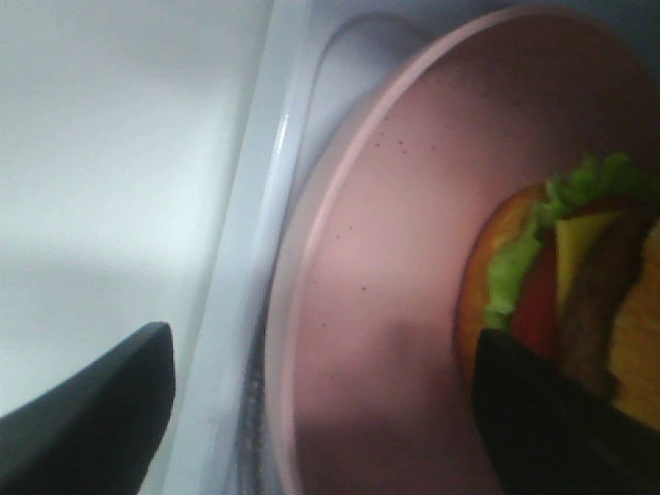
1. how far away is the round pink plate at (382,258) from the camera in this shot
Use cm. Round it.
16 cm
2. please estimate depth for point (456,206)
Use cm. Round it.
18 cm
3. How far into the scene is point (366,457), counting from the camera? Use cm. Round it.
16 cm
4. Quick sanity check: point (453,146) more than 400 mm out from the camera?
Nope
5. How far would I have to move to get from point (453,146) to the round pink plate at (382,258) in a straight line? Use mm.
47 mm
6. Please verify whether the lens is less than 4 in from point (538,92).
Nope
